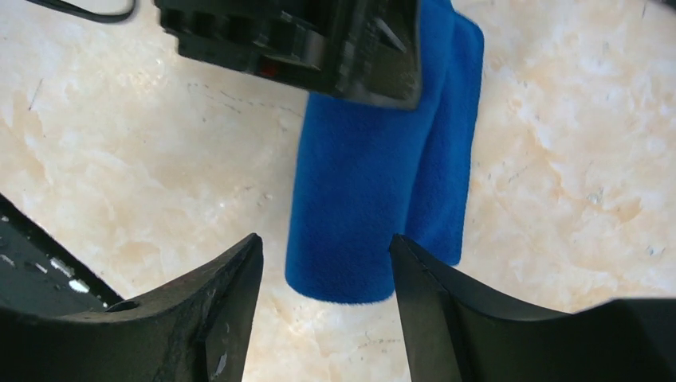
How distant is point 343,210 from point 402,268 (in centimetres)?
5.8

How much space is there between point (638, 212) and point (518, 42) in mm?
141

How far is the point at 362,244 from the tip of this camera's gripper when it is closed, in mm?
37

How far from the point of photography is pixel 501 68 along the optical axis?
210 mm

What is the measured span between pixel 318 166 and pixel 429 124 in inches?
2.55

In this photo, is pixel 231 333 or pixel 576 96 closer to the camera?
pixel 231 333

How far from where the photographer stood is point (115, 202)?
208 millimetres

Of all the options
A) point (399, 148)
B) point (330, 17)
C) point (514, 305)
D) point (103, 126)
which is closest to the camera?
point (514, 305)

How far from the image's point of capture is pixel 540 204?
22.4 cm

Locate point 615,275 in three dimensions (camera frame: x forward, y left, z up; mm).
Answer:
(235, -191, -57)

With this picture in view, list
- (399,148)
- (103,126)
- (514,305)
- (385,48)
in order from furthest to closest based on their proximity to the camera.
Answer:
1. (103,126)
2. (399,148)
3. (385,48)
4. (514,305)

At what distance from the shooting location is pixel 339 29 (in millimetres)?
94

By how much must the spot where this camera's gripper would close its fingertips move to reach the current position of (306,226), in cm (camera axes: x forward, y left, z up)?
(3.1, 1.3, 0.3)

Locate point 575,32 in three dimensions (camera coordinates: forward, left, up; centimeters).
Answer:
(20.9, -14.6, 9.9)

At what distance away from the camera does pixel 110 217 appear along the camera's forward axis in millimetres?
209

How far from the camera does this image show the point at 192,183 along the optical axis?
209mm

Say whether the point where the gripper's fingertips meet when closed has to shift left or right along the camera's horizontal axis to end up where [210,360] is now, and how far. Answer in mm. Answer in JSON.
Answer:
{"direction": "left", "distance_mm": 28}

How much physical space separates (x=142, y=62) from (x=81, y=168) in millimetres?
73

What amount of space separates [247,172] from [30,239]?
0.454 feet

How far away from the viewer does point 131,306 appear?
0.072 meters

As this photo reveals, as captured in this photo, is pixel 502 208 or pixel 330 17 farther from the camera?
pixel 502 208

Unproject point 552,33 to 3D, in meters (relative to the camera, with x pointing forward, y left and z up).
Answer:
(0.208, -0.131, 0.098)

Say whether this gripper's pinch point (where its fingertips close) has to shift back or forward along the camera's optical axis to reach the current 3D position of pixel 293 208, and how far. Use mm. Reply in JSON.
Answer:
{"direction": "forward", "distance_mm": 35}

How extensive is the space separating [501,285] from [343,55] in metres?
0.200

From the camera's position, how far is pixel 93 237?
0.690 feet

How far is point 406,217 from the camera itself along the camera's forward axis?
0.196m

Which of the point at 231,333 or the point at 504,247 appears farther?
the point at 504,247
